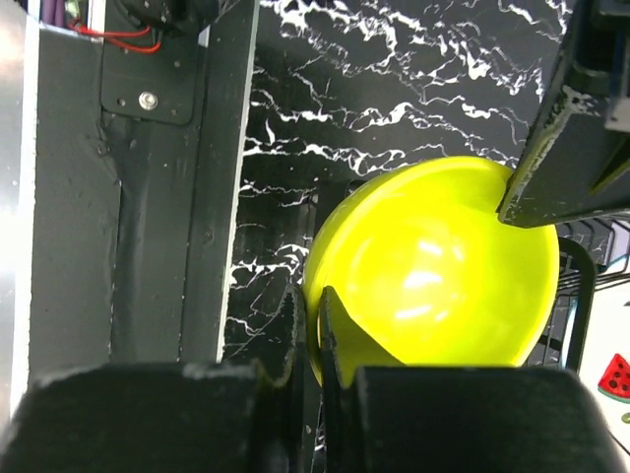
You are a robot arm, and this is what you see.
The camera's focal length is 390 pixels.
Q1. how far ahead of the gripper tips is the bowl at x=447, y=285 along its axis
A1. 0.9in.

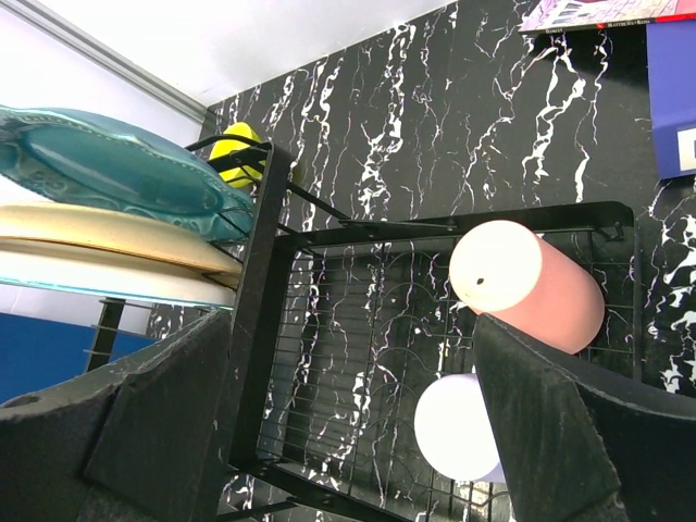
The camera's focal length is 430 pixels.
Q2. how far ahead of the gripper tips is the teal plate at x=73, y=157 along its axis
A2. 6.6in.

